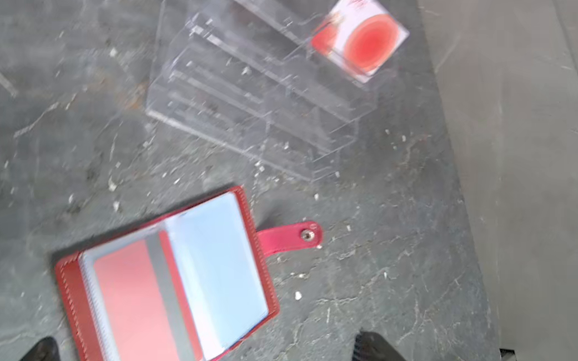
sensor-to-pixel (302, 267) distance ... 36.9 cm.
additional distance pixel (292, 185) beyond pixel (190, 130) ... 8.8 cm.
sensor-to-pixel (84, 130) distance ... 22.5 cm.
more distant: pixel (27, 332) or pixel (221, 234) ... Pixel (221, 234).
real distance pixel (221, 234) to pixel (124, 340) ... 10.0 cm.
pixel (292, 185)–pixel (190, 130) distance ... 12.7 cm.
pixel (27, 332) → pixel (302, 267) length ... 23.8 cm.
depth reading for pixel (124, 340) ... 21.9 cm.
